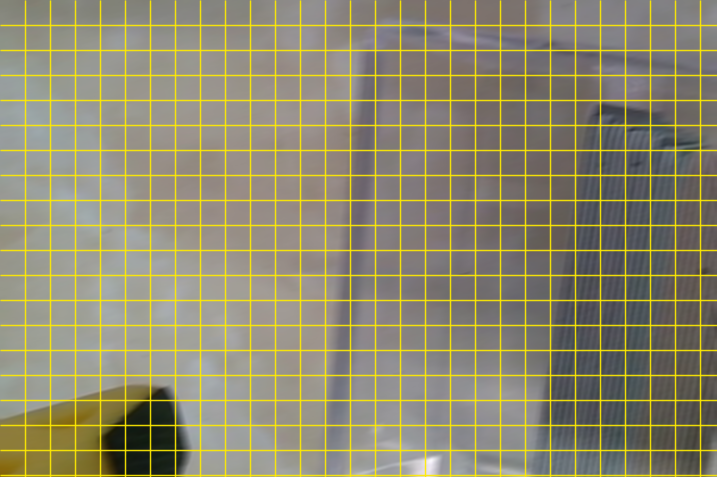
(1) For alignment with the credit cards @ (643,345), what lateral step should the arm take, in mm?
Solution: Right: 26 millimeters.
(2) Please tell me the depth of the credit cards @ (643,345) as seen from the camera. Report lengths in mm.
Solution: Around 90 millimeters.
